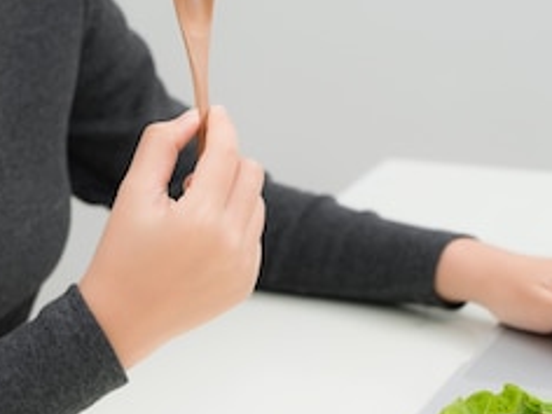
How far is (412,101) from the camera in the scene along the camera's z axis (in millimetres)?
2639

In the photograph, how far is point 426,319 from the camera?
1417 mm

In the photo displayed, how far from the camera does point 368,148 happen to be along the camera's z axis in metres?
2.69

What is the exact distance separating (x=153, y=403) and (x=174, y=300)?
24 cm

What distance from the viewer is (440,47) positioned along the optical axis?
2.60 meters

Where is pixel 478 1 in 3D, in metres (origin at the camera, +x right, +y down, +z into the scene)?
(0.29, -0.29, 2.57)

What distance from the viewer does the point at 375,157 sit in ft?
8.82

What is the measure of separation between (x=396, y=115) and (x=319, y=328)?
4.21 feet

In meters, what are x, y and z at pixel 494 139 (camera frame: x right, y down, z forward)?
(0.31, -0.10, 2.61)

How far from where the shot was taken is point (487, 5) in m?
2.56

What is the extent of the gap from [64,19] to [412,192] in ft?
1.41

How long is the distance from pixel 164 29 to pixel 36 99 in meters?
1.35

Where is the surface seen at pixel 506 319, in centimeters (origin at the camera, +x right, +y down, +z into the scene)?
(17, 9, 137)

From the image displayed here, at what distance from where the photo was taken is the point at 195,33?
3.69 feet

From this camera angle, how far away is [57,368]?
1022 mm

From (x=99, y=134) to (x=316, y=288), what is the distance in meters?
0.26

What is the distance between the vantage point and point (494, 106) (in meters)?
2.60

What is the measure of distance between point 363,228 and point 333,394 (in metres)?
0.21
